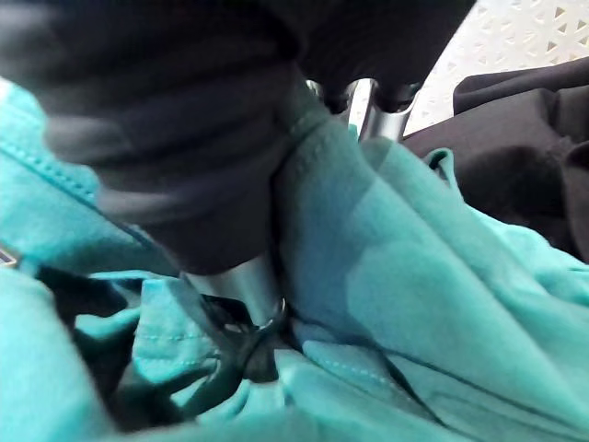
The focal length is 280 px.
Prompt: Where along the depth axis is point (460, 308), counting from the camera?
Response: 62 mm

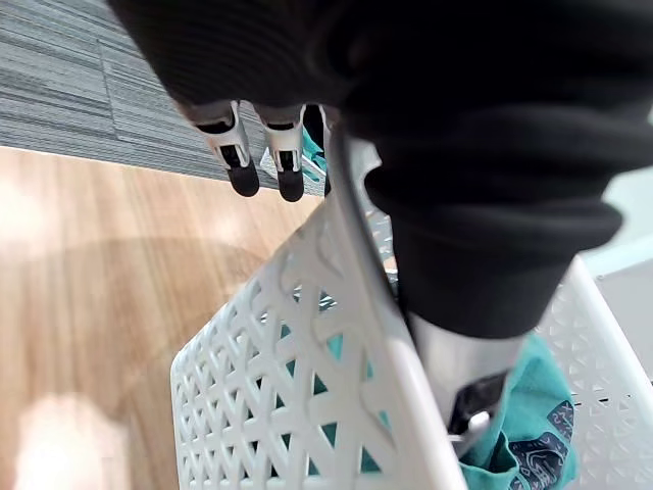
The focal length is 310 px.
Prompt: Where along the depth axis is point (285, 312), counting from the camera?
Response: 92 mm

